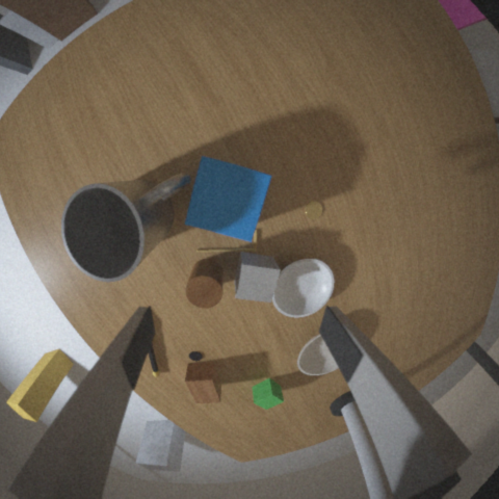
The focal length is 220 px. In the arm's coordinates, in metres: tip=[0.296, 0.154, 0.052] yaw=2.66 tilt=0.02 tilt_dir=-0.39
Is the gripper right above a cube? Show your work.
Cube: at (256, 277)
Where the gripper would land: (232, 237)
Gap right in the picture ≈ 0.023 m
Gap up in the picture ≈ -0.029 m
Picture right, in the arm's axes = (cos(yaw), sin(yaw)) = (cos(2.66), sin(2.66)) = (-0.886, 0.463)
Picture up, in the arm's axes = (-sin(yaw), cos(yaw)) = (-0.463, -0.886)
Move = gap right × picture right + gap up × picture up = 0.023 × (-0.886, 0.463) + (-0.029) × (-0.463, -0.886) = (-0.007, 0.036) m
Goal = tip + move = (0.296, 0.154) + (-0.007, 0.036) = (0.289, 0.190) m
Distance to move = √((-0.007)² + 0.036²) = 0.037 m
Lined up (within 0.02 m)? 0.037 ≥ 0.02, so no
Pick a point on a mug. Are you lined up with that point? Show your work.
Mug: at (113, 226)
Where the gripper would land: (232, 237)
Gap right in the picture ≈ -0.134 m
Gap up in the picture ≈ 0.015 m
Picture right, in the arm's axes = (cos(yaw), sin(yaw)) = (cos(2.66), sin(2.66)) = (-0.886, 0.463)
Picture up, in the arm's axes = (-sin(yaw), cos(yaw)) = (-0.463, -0.886)
Move = gap right × picture right + gap up × picture up = -0.134 × (-0.886, 0.463) + 0.015 × (-0.463, -0.886) = (0.112, -0.075) m
Goal = tip + move = (0.296, 0.154) + (0.112, -0.075) = (0.408, 0.079) m
Distance to move = √(0.112² + (-0.075)²) = 0.135 m
Lined up (within 0.02 m)? 0.135 ≥ 0.02, so no
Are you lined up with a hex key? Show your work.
Hex key: at (235, 250)
Where the gripper would land: (232, 237)
Gap right in the picture ≈ 0.003 m
Gap up in the picture ≈ -0.013 m
Picture right, in the arm's axes = (cos(yaw), sin(yaw)) = (cos(2.66), sin(2.66)) = (-0.886, 0.463)
Picture up, in the arm's axes = (-sin(yaw), cos(yaw)) = (-0.463, -0.886)
Move = gap right × picture right + gap up × picture up = 0.003 × (-0.886, 0.463) + (-0.013) × (-0.463, -0.886) = (0.003, 0.013) m
Goal = tip + move = (0.296, 0.154) + (0.003, 0.013) = (0.299, 0.167) m
Distance to move = √(0.003² + 0.013²) = 0.013 m
Lined up (within 0.02 m)? 0.013 < 0.02, so yes
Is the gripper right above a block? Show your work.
Block: at (227, 199)
Where the gripper would land: (232, 237)
Gap right in the picture ≈ -0.008 m
Gap up in the picture ≈ 0.047 m
Picture right, in the arm's axes = (cos(yaw), sin(yaw)) = (cos(2.66), sin(2.66)) = (-0.886, 0.463)
Picture up, in the arm's axes = (-sin(yaw), cos(yaw)) = (-0.463, -0.886)
Move = gap right × picture right + gap up × picture up = -0.008 × (-0.886, 0.463) + 0.047 × (-0.463, -0.886) = (-0.015, -0.045) m
Goal = tip + move = (0.296, 0.154) + (-0.015, -0.045) = (0.281, 0.109) m
Distance to move = √((-0.015)² + (-0.045)²) = 0.047 m
Lined up (within 0.02 m)? 0.047 ≥ 0.02, so no
